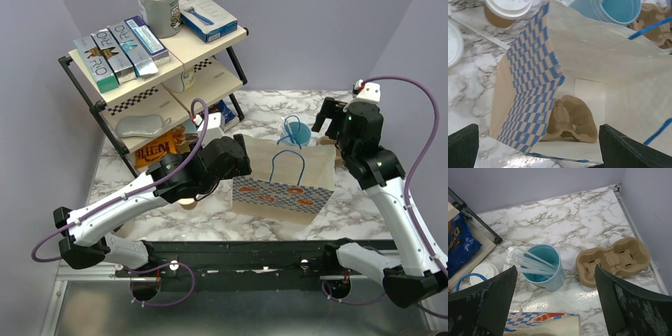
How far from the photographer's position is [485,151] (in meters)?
0.402

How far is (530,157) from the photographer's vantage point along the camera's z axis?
440mm

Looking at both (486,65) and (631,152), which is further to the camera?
(486,65)

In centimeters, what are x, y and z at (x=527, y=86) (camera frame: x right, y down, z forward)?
(-4.3, 0.3, 27.5)

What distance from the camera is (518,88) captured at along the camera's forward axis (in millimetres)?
307

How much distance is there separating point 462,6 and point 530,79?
27.2 cm

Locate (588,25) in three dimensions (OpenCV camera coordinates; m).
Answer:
(0.029, -0.061, 0.230)

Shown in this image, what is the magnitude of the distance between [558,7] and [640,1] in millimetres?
287

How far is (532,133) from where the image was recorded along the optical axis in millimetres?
200

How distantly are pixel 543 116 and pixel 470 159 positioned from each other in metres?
0.086

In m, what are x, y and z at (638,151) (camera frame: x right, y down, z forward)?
(0.035, 0.030, 0.093)

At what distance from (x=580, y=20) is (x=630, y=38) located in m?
0.069

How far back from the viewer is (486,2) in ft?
1.170

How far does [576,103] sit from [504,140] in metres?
0.220

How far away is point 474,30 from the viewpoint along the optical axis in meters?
0.425

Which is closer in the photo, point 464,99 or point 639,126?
point 464,99

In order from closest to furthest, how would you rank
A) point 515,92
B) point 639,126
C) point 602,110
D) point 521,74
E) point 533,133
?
point 533,133 → point 521,74 → point 515,92 → point 639,126 → point 602,110

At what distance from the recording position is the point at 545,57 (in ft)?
0.695

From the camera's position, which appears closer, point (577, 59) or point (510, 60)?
point (510, 60)

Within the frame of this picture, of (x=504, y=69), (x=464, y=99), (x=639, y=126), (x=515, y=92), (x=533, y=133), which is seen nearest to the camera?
(x=533, y=133)

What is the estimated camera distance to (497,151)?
0.412m

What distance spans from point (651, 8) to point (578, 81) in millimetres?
248

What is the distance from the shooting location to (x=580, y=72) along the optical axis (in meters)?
0.468
